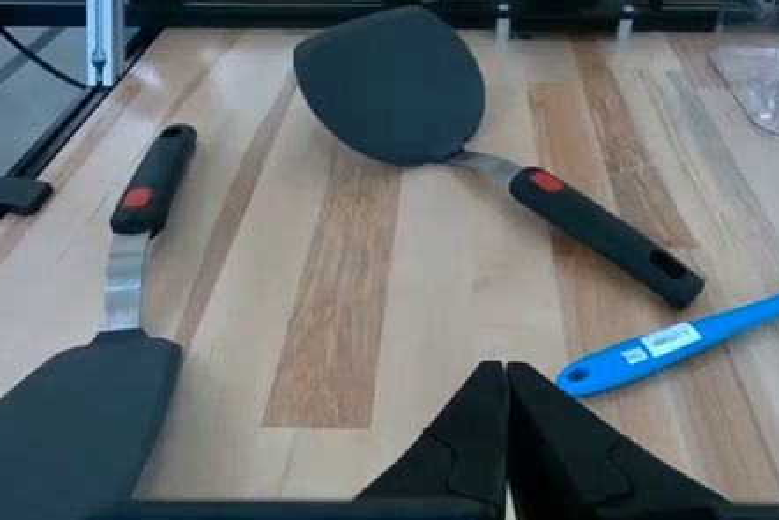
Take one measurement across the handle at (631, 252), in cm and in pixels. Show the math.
Real size ≈ 11.5 cm
Endpoints: (517, 175), (695, 296)
Apparent size = √((695 − 517)² + (296 − 175)²) = 215 px
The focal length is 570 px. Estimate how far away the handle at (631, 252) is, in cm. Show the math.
Depth = focal length × real size ÷ apparent size = 570 × 11.5 ÷ 215 = 30.5 cm
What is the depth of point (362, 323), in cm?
27.9
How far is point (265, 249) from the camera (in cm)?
31.5
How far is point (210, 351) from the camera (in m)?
0.27
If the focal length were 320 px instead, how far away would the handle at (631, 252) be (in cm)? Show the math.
Depth = focal length × real size ÷ apparent size = 320 × 11.5 ÷ 215 = 17.1 cm
